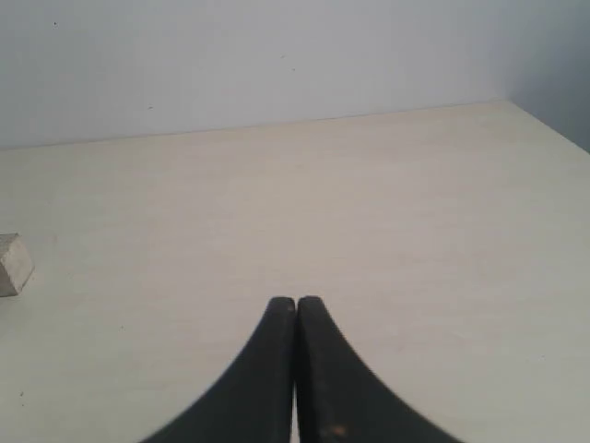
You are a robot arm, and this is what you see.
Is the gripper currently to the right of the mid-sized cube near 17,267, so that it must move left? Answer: yes
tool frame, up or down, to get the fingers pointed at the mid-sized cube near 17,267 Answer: down
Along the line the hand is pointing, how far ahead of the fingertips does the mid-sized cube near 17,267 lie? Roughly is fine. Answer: 25 centimetres
